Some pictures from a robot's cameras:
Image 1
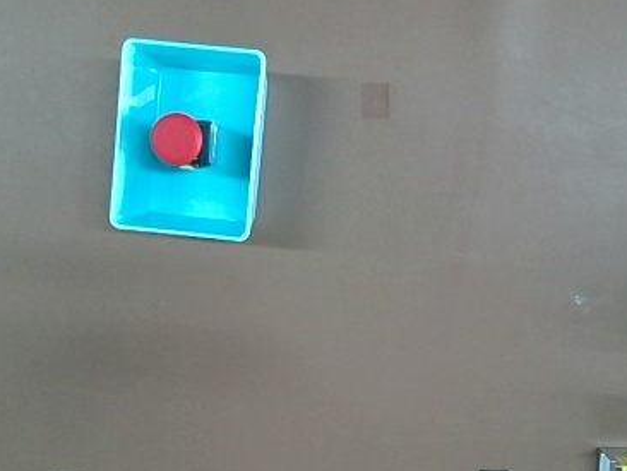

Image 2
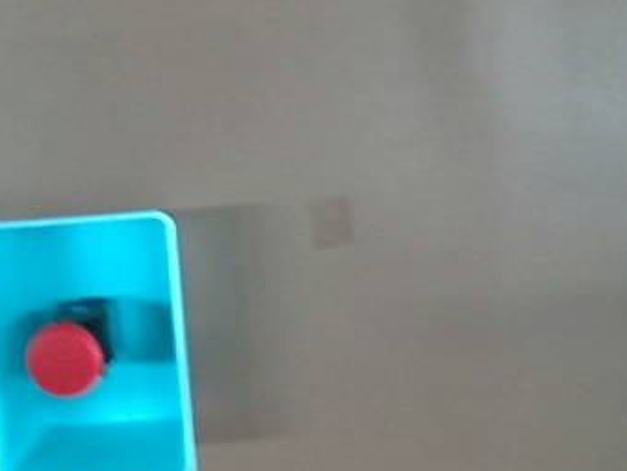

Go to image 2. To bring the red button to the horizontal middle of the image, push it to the right.
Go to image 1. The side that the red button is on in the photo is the left.
